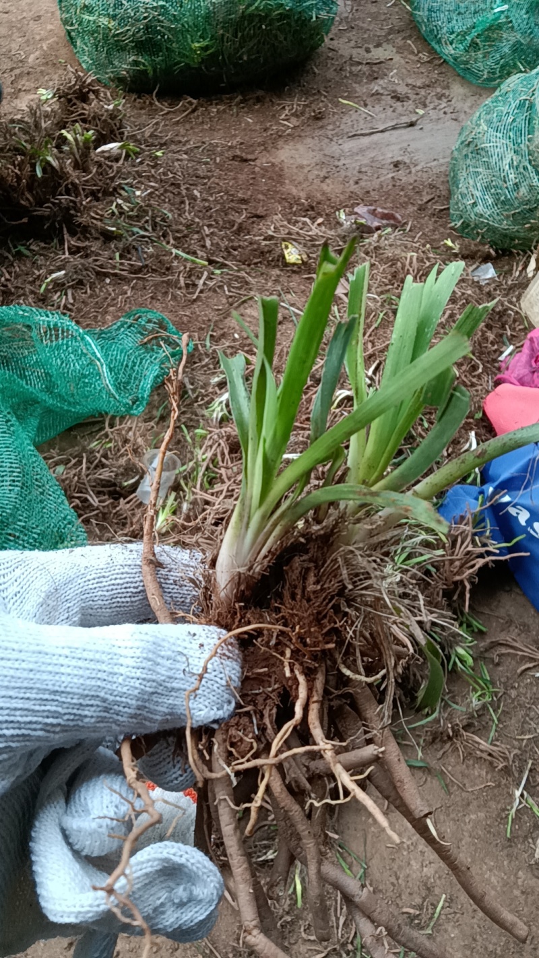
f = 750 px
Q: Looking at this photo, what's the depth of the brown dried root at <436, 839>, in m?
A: roughly 0.223 meters
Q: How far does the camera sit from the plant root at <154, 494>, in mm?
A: roughly 266 millimeters
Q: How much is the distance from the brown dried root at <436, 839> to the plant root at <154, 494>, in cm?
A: roughly 14.2 centimeters
